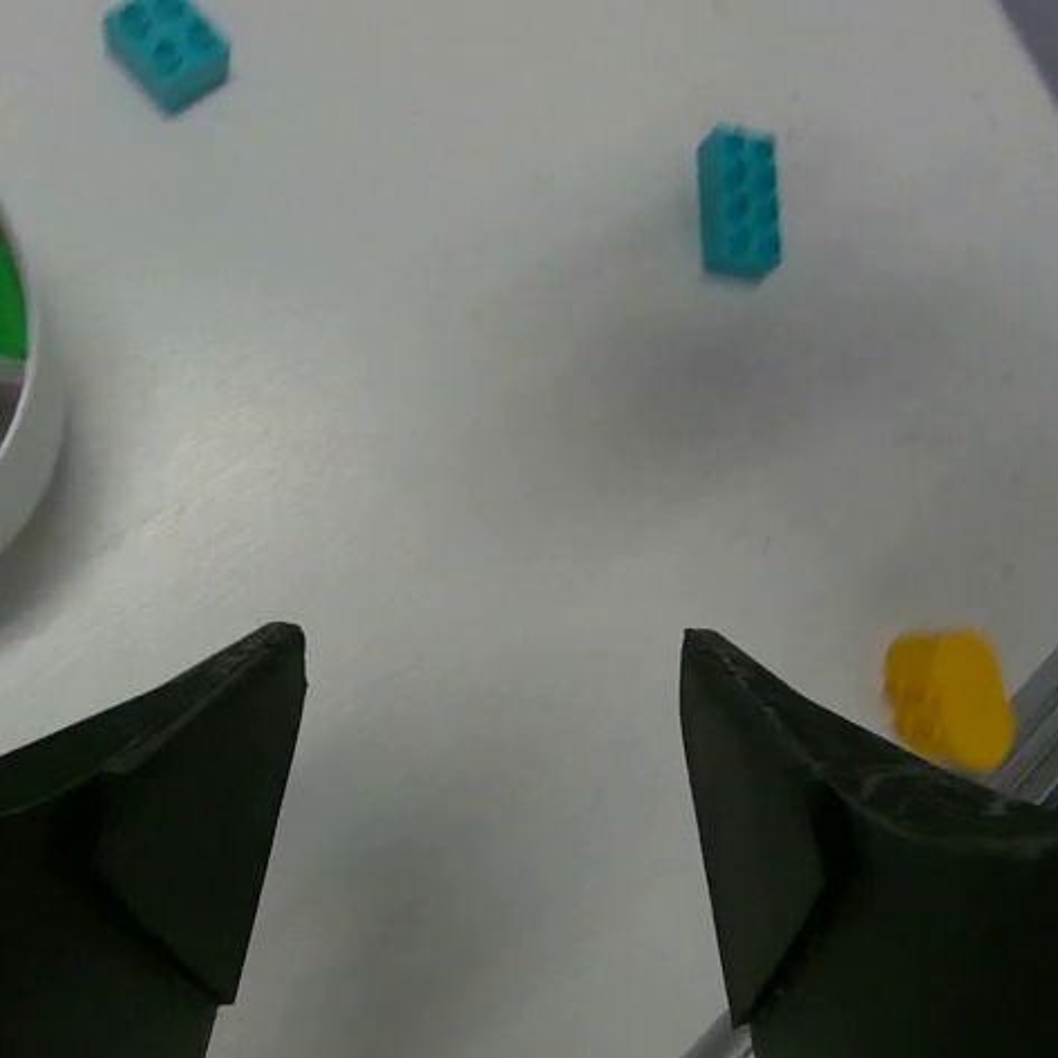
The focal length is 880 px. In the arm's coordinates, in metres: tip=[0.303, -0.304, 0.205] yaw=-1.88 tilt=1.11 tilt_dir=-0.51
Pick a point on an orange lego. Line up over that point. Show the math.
Orange lego: pixel (947, 694)
Where the gripper would land: (315, 680)
Error right in the image: about 0.274 m
Error up in the image: about -0.003 m
Image right, in the arm's axes = (cos(yaw), sin(yaw)) = (cos(-1.88), sin(-1.88)) = (-0.304, -0.953)
Image up, in the arm's axes = (-sin(yaw), cos(yaw)) = (0.953, -0.304)
Move = error right * image right + error up * image up = 0.274 * (-0.304, -0.953) + (-0.003) * (0.953, -0.304) = (-0.086, -0.260) m
Goal = tip + move = (0.303, -0.304) + (-0.086, -0.260) = (0.217, -0.564) m
Length of the move = sqrt((-0.086)^2 + (-0.260)^2) = 0.274 m
Lined up already (within 0.02 m)? 0.274 >= 0.02, so no
